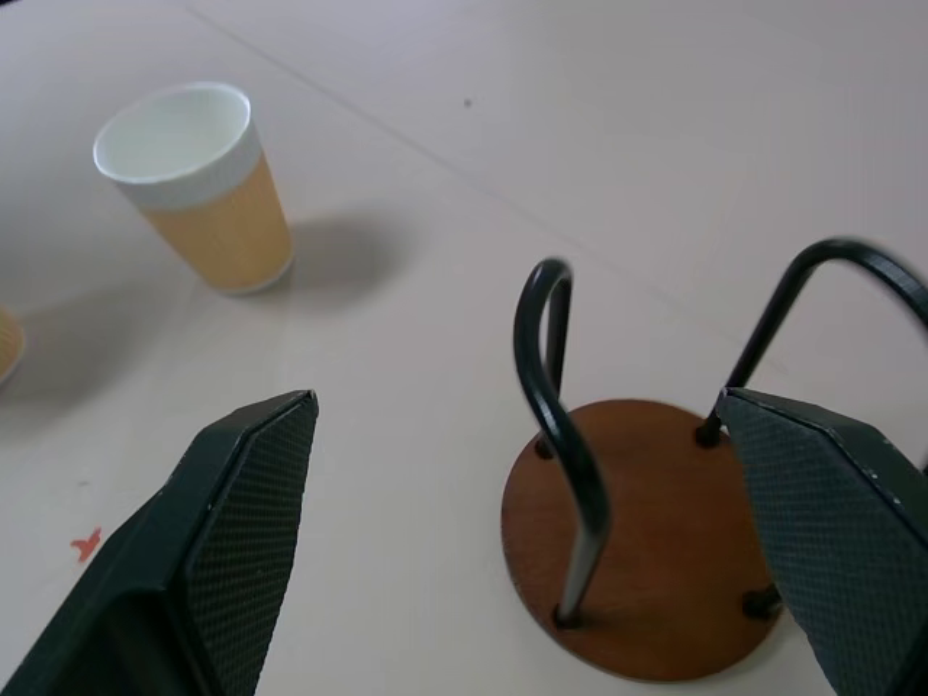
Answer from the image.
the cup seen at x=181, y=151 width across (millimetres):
59
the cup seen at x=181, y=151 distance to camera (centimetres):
28.3
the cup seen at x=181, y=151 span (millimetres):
100
